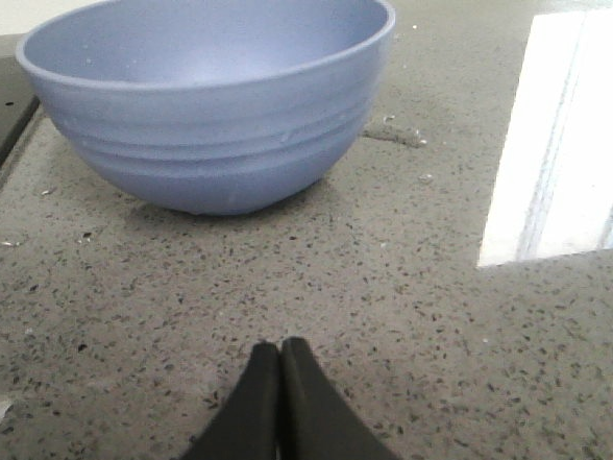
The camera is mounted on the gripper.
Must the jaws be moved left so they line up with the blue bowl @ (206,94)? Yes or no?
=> yes
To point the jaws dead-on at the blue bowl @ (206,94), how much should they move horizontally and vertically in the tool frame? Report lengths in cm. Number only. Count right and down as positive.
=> -2.3, -5.8
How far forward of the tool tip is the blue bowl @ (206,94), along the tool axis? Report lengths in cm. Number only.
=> 5.9
